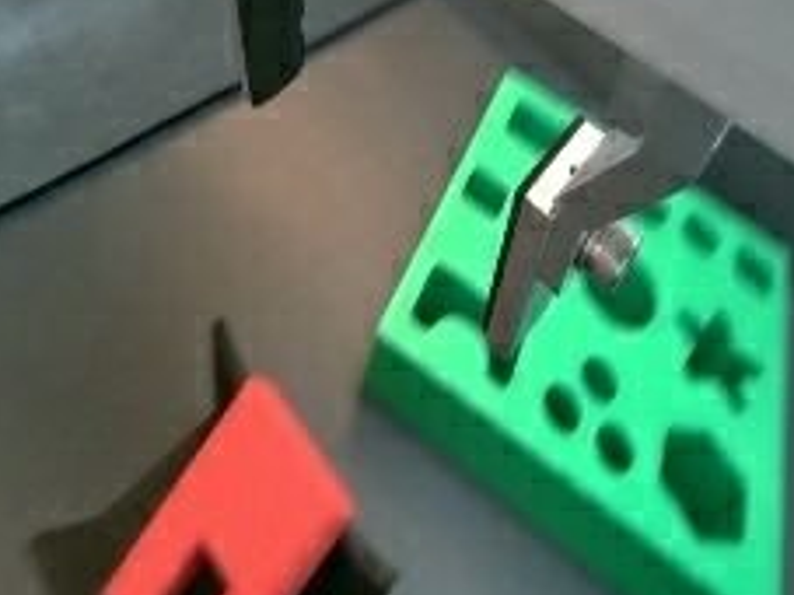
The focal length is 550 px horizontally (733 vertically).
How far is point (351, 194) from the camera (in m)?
0.41
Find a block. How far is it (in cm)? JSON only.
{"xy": [638, 425], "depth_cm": 30.6}
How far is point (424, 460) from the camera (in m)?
0.33
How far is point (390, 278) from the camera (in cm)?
38.4
